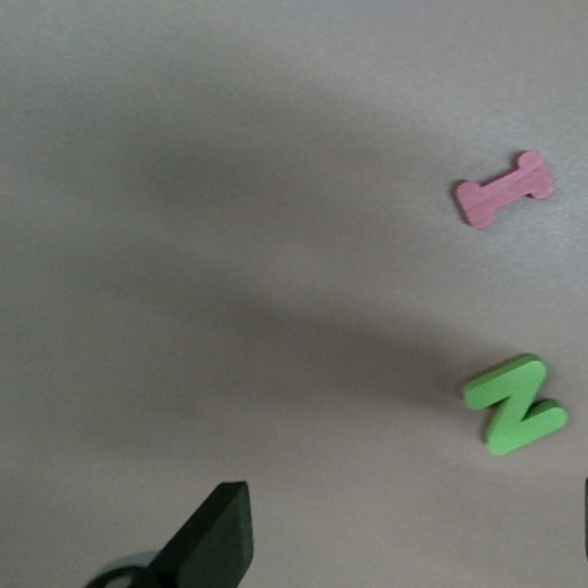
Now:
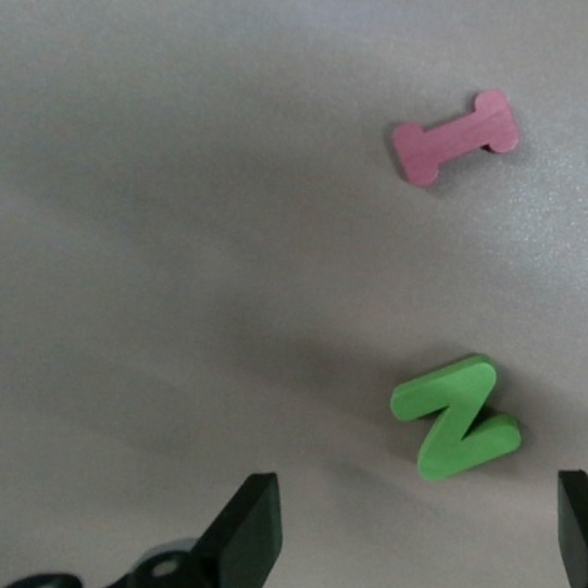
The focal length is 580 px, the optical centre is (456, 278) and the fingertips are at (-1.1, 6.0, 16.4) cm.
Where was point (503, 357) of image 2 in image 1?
[548, 354]
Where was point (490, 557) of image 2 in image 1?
[547, 513]
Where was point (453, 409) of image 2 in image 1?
[513, 398]
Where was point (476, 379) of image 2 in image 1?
[530, 374]
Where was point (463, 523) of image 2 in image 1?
[524, 487]
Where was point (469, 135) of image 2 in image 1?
[515, 187]
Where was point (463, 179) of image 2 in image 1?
[511, 220]
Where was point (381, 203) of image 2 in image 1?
[447, 242]
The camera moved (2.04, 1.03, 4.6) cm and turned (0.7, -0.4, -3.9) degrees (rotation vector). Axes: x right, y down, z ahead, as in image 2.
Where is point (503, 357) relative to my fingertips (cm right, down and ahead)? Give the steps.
In image 1: (548, 354)
Lens distortion: small
Without the rotation = (548, 354) rotated by (-0.7, 0.4, 3.9) degrees = (547, 368)
Shift in x = 547 - 503 = 44 px
Pixels from centre = 547 - 456 = 91 px
Depth = (focal length · move right - pixels from centre · move ahead) / shift = (580 · 2.04 - 91 · 4.6) / 44 = (1183.2 - 418.6) / 44 = 764.6 / 44 = 17.4 cm
Right of the camera = (x - centre x) · depth / focal length = (503 - 456) · 17.4 / 580 = 1.4 cm
Down from the camera = (y - centre y) · depth / focal length = (357 - 278) · 17.4 / 580 = 2.4 cm
Offset = (right, down, depth) - fingertips = (1.4, 2.4, 17.4) - (-1.1, 6.0, 16.4) = (2.5, -3.6, 1.0) cm
Is that point where the fingertips would close? no
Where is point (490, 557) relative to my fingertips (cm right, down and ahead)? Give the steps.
In image 1: (547, 513)
Lens distortion: small
Without the rotation = (547, 513) rotated by (-0.7, 0.4, 3.9) degrees = (535, 527)
Shift in x = 535 - 490 = 45 px
Pixels from centre = 535 - 456 = 79 px
Depth = (focal length · move right - pixels from centre · move ahead) / shift = (580 · 2.04 - 79 · 4.6) / 45 = (1183.2 - 363.4) / 45 = 819.8 / 45 = 18.2 cm
Right of the camera = (x - centre x) · depth / focal length = (490 - 456) · 18.2 / 580 = 1.1 cm
Down from the camera = (y - centre y) · depth / focal length = (557 - 278) · 18.2 / 580 = 8.8 cm
Offset = (right, down, depth) - fingertips = (1.1, 8.8, 18.2) - (-1.1, 6.0, 16.4) = (2.2, 2.8, 1.8) cm
Is that point where the fingertips would close? no
